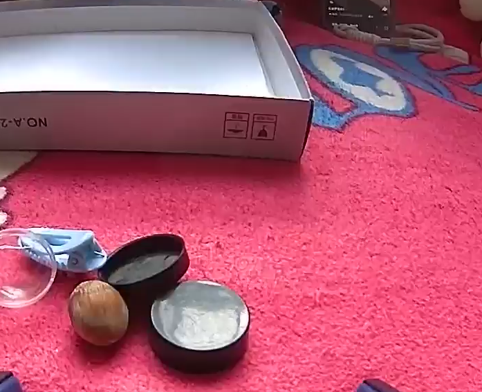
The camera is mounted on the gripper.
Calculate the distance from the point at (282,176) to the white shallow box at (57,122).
Best guess: 4.5in.
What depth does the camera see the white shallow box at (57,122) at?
9.7in or so.
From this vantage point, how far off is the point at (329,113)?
Approximately 12.9in.
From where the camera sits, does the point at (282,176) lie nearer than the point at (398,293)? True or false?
False.
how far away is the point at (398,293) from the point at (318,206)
Close to 2.4in.
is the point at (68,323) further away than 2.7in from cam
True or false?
True.
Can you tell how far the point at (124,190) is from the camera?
That's 9.2in.
